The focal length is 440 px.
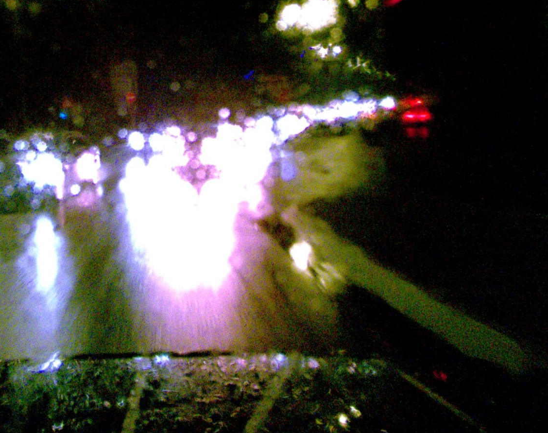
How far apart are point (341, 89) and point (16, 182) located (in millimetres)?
33244

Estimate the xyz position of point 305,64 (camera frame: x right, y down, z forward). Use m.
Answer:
(1.91, -9.16, 27.13)

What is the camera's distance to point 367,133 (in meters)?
7.57

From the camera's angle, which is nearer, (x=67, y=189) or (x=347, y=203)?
(x=347, y=203)

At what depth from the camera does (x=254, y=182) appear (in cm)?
1203

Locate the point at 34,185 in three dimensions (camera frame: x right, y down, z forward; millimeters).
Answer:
(-4811, -525, 8188)

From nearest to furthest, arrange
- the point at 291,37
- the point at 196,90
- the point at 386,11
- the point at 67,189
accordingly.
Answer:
the point at 386,11 → the point at 67,189 → the point at 291,37 → the point at 196,90

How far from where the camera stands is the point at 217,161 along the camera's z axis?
1440 cm

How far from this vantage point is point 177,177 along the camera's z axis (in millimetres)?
13942

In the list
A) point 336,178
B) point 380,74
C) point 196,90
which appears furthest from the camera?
point 196,90

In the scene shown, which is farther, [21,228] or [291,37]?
[291,37]

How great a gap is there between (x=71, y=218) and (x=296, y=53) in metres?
22.2

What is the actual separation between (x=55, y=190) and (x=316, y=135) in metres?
24.4

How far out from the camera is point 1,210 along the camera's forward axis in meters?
7.91

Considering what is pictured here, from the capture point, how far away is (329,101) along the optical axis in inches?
1511

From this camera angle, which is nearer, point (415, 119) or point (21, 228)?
point (21, 228)

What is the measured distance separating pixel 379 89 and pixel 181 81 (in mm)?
57424

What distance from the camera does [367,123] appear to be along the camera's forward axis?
24.5 feet

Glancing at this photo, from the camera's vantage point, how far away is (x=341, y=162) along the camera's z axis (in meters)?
16.7

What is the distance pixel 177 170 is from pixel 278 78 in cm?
1514

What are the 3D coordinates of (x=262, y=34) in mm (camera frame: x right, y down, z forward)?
(-579, -11004, 26456)

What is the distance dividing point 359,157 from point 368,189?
7616mm

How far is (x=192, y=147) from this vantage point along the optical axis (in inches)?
553
